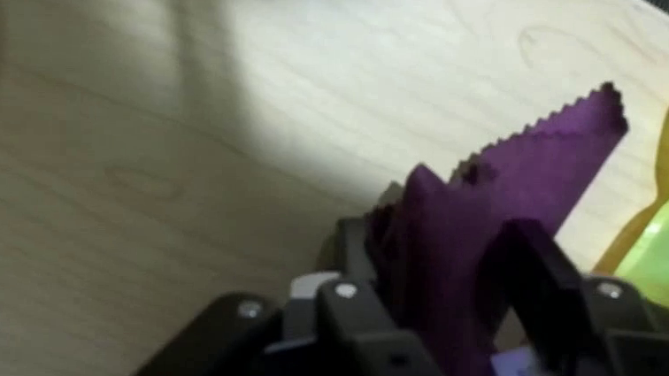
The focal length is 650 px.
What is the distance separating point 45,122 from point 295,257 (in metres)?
0.07

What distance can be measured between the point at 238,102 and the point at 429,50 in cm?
5.1

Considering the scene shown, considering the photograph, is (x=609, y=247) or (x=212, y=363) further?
(x=609, y=247)

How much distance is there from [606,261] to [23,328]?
0.524 feet

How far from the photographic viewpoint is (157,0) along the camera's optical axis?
0.16 m

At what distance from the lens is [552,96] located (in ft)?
0.57

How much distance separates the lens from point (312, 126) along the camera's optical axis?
169mm

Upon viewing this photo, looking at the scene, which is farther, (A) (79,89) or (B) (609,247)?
(B) (609,247)

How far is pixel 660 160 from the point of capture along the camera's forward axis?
0.18m

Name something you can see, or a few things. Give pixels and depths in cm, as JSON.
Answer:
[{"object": "desk", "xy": [321, 65], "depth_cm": 16.6}]

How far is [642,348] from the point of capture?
0.10 m

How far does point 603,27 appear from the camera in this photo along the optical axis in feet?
0.57

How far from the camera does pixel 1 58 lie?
15.7 cm

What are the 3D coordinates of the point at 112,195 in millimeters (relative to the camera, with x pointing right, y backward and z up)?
(-57, -166, -2)

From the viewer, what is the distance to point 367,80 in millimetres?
168

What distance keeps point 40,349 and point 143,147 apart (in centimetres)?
6.1

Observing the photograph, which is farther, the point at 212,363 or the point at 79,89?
the point at 79,89

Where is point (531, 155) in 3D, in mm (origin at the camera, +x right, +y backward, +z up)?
(50, -167, 8)
